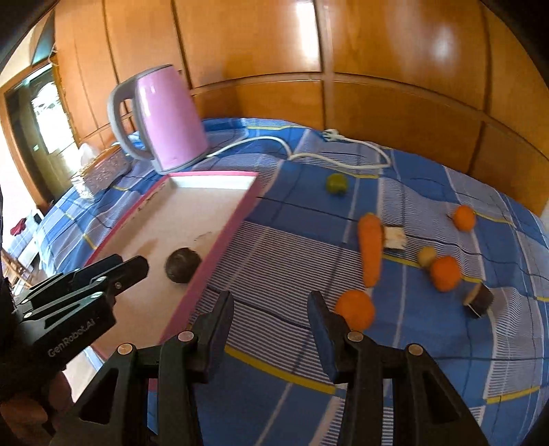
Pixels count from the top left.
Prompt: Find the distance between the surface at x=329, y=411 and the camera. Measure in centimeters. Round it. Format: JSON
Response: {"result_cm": 12}

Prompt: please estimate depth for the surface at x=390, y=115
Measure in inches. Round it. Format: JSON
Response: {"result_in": 14}

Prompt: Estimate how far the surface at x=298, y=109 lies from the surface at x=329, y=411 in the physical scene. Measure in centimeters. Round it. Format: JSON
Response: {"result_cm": 54}

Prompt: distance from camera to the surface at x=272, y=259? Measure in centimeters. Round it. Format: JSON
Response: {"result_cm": 23}

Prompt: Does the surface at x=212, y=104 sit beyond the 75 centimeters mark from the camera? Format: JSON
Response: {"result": false}

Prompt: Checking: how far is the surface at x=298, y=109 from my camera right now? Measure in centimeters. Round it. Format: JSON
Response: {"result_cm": 43}

